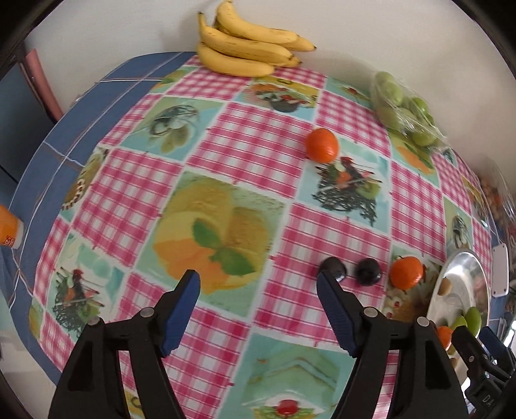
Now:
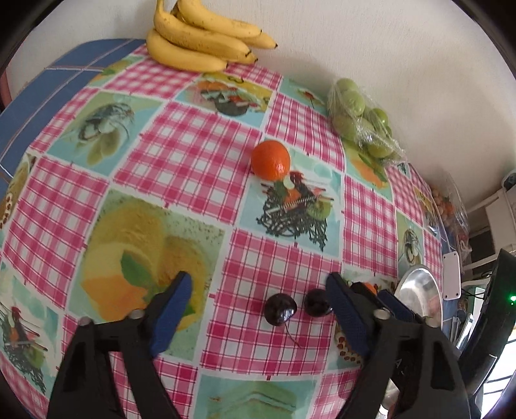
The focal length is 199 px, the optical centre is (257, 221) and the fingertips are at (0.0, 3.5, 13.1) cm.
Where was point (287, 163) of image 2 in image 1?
[336, 148]
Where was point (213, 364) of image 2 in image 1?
[266, 323]
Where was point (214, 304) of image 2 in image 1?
[273, 265]
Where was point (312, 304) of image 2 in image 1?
[362, 273]
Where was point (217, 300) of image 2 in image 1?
[275, 262]
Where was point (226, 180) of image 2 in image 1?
[284, 163]
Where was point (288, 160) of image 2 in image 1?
[337, 145]
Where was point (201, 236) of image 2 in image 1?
[264, 207]
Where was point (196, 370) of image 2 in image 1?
[248, 327]
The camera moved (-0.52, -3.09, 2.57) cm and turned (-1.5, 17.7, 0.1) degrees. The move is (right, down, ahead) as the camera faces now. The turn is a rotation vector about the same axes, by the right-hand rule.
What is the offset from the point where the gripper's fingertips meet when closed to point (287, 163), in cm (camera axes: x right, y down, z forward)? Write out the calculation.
Match in image 1: (336, 148)
Lens distortion: too large to triangulate
Depth by eye ≈ 18.2 cm
Right of the camera ≈ 2.9 cm
Down from the camera ≈ -5.6 cm
Offset = (right, down, depth) - fingertips = (2.9, -5.6, 18.2) - (0.0, 3.5, 13.1) = (2.9, -9.1, 5.1) cm
Between the fingers? no
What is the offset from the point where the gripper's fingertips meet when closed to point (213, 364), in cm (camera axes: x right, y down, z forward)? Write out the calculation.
Match in image 1: (266, 323)
Lens distortion: too large to triangulate
Depth by eye ≈ 12.5 cm
Right of the camera ≈ -3.5 cm
Down from the camera ≈ 11.4 cm
Offset = (right, down, depth) - fingertips = (-3.5, 11.4, 12.5) - (0.0, 3.5, 13.1) = (-3.5, 7.9, -0.6) cm
Between the fingers? no
